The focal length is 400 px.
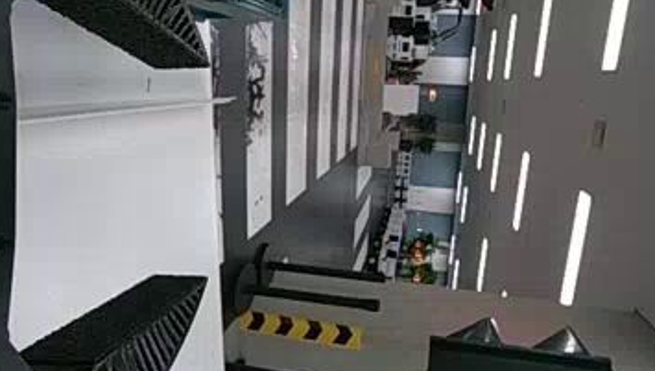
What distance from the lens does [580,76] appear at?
13.450ft

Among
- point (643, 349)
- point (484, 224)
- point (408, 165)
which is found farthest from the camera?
point (408, 165)

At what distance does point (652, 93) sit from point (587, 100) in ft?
3.807

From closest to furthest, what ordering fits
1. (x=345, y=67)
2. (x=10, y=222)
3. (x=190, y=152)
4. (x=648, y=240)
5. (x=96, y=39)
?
(x=10, y=222) < (x=96, y=39) < (x=190, y=152) < (x=648, y=240) < (x=345, y=67)

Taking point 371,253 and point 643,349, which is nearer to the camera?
point 643,349

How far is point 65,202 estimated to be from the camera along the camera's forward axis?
377mm

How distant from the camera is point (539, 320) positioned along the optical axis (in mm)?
2646

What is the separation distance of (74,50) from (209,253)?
360mm

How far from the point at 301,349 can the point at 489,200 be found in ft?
22.389

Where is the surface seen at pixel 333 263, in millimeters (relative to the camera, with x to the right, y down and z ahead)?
(85, 1053, 5502)

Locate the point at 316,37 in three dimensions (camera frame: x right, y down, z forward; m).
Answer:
(-0.098, -1.368, 3.662)

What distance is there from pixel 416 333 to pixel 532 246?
3.556 meters

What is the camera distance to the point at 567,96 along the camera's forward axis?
4.455 meters

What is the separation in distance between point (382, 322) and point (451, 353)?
100.5 centimetres

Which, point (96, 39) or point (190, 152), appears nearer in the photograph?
point (96, 39)

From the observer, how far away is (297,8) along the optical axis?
311.0 cm

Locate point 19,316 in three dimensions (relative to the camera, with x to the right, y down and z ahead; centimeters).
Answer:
(-25.3, 10.8, 34.7)

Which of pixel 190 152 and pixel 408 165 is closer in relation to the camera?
pixel 190 152

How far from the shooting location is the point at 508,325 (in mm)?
2580

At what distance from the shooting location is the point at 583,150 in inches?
152.75

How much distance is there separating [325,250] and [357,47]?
289.2cm

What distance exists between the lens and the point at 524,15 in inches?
264.74

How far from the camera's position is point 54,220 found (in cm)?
36.9
